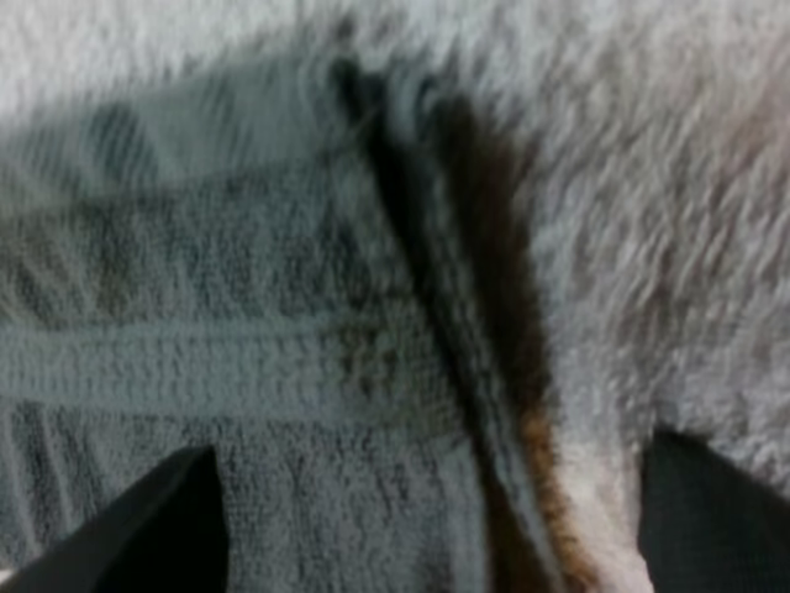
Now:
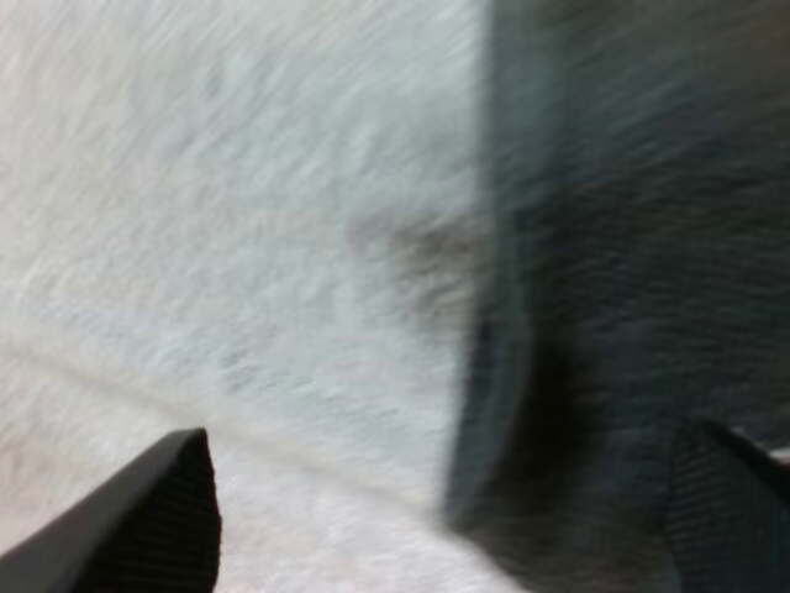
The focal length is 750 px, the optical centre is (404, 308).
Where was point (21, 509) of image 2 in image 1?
out of view
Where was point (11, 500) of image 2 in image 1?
out of view
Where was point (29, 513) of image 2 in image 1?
out of view
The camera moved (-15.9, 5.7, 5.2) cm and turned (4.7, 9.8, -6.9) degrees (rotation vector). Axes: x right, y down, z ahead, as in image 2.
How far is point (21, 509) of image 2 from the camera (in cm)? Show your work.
Same point in image 1: out of view, so can't triangulate
Depth by eye ≈ 27.9 cm
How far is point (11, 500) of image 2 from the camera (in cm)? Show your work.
Same point in image 1: out of view, so can't triangulate
Depth by eye ≈ 28.0 cm
